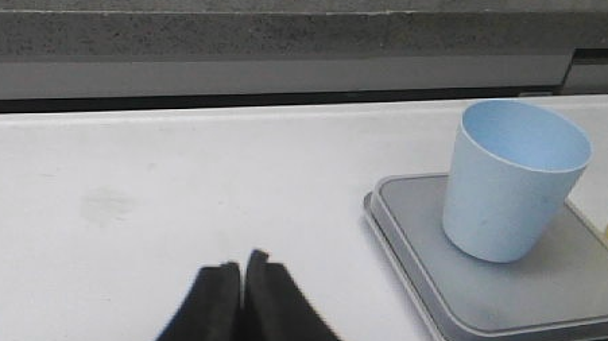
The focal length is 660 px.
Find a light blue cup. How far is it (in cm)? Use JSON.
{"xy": [523, 181], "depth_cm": 36.6}
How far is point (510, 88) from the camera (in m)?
0.679
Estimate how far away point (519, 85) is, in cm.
68.0
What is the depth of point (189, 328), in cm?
9.6
